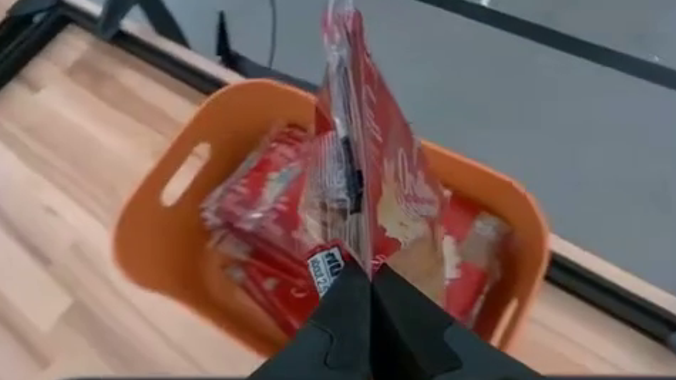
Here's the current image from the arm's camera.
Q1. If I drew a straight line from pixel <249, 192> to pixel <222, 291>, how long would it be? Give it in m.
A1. Pixel <222, 291> lies at a distance from pixel <249, 192> of about 0.114 m.

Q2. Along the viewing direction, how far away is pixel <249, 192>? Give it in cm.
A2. The z-distance from the camera to pixel <249, 192> is 35.6 cm.

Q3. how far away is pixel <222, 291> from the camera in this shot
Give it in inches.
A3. The distance from the camera to pixel <222, 291> is 16.4 in.

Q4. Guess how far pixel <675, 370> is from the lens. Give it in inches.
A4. Seen from the camera, pixel <675, 370> lies at a depth of 13.5 in.

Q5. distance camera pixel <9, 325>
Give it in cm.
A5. Along the camera's viewing axis, pixel <9, 325> is 44.0 cm out.

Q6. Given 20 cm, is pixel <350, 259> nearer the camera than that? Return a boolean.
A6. True

